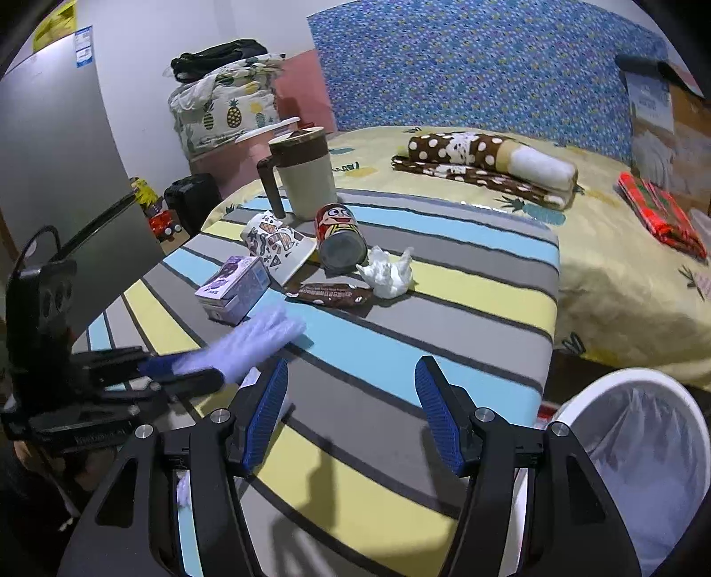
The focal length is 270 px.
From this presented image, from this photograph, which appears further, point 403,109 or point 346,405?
point 403,109

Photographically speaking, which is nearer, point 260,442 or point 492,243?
point 260,442

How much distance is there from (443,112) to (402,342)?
132.9 cm

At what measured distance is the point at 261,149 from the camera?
40.45 inches

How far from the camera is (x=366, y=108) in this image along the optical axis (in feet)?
4.100

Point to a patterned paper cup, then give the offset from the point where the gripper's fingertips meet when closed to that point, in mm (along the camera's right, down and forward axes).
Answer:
[276, 244], offset (-78, -90, 156)

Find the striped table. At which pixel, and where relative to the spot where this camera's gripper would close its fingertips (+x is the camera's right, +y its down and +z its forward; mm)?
(400, 355), offset (39, 10, 74)

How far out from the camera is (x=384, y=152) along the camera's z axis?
2.970ft

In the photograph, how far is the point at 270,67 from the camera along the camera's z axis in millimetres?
897

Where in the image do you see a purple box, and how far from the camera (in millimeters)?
(236,284), 258 millimeters

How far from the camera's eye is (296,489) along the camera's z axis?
0.138 meters

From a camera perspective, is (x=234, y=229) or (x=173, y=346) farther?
(x=234, y=229)

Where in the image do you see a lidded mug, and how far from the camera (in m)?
(302, 178), 0.362 m

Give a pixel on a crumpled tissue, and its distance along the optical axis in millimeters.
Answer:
[387,271], 230 millimeters

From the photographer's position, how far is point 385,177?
0.693m

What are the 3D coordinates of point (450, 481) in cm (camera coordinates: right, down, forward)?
(6.1, 11.0, 12.5)

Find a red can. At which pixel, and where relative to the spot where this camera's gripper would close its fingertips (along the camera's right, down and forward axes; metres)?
(340, 235), offset (-0.008, -0.095, 0.137)

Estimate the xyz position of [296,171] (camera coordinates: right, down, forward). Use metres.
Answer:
(-0.072, -0.174, 0.353)

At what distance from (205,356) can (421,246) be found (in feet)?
0.818

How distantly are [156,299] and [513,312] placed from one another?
45.1 centimetres

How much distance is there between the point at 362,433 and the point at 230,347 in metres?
0.113

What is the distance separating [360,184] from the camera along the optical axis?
2.223ft

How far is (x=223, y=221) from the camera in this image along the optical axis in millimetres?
505
